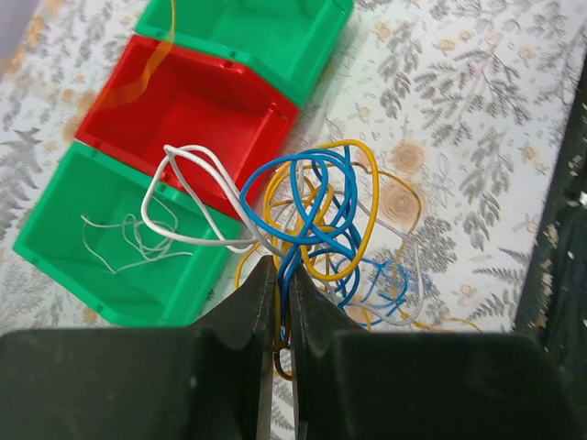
From where the camera stands, is the spot at <36, 345> or the spot at <555, 220> closer?
a. the spot at <555, 220>
b. the spot at <36, 345>
b.
In the actual world, the spot at <36, 345> is how far from the spot at <537, 238>?
a. 341mm
b. 157mm
c. 739mm
a.
Is it the case that the spot at <570, 87> lies farther from the camera than the spot at <130, 362>?
a. No
b. Yes
b.
How far into the scene is the spot at <519, 82>, counting from the camera?
a. 632mm
b. 316mm
b.
